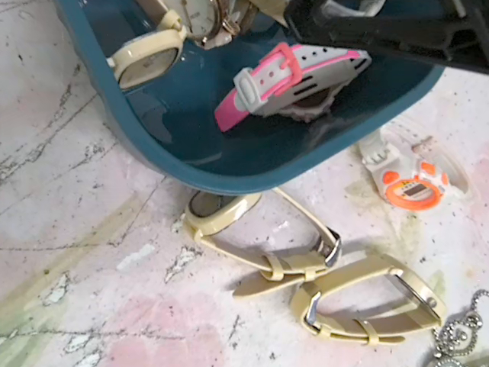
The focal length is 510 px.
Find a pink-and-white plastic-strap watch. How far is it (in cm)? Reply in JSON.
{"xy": [305, 70], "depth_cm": 22.5}
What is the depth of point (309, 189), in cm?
26.5
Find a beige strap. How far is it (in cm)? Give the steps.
Position in the image: (371, 331)
Edges: (307, 328), (425, 283)
Apparent span = √((425 - 307)² + (328 - 283)²) = 126 px
Actual span ≈ 5.8 cm
Depth = focal length × actual span / apparent span = 510 × 5.8 / 126 = 23.5 cm
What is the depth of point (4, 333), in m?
0.207
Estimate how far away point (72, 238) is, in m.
0.221
